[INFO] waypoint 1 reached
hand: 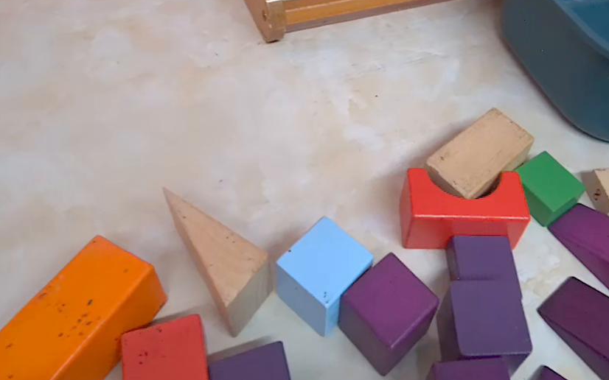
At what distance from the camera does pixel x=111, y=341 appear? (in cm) roughly 20.8 centimeters
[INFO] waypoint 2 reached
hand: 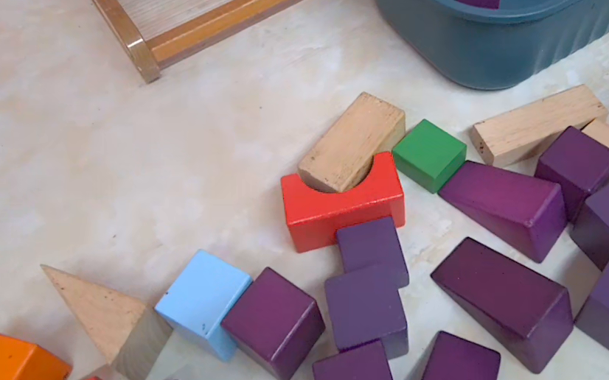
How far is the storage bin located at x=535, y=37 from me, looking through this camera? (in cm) roughly 25.3 centimeters
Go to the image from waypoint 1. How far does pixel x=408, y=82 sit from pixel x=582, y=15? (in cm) roughly 16.5 centimeters
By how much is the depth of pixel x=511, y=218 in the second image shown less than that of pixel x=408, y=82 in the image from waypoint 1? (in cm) 9.0 centimeters
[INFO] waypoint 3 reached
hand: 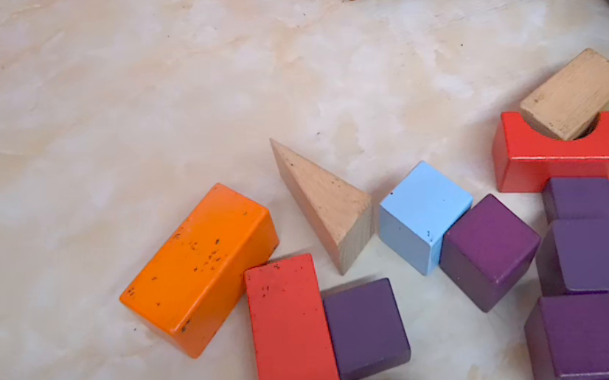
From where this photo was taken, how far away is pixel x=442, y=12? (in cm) roughly 31.4 centimeters
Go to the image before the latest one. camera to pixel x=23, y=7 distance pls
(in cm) roughly 43.1 centimeters
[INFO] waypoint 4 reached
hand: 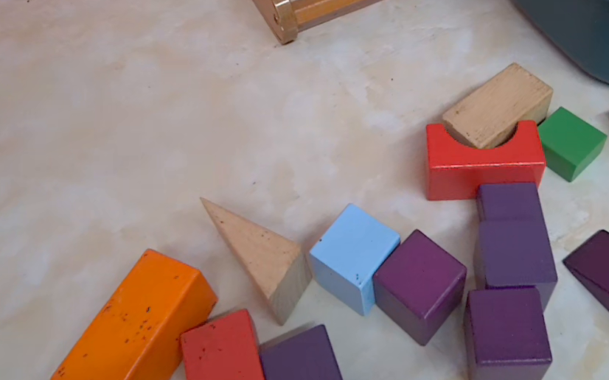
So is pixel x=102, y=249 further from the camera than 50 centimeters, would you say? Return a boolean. false
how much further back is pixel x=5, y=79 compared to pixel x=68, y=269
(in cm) roughly 9.8 centimeters
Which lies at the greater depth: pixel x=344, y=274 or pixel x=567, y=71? pixel x=567, y=71
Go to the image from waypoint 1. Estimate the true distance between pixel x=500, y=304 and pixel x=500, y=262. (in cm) roughly 3.0 centimeters
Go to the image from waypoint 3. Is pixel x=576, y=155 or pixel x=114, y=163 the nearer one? pixel x=576, y=155
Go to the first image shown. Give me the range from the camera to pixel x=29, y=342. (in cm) roughly 19.6 centimeters
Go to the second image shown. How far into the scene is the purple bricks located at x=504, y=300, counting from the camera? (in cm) roughly 20.8 centimeters
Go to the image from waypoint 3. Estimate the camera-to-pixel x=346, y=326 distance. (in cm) roughly 20.1 centimeters
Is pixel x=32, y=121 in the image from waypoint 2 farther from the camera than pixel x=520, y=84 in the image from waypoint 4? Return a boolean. true
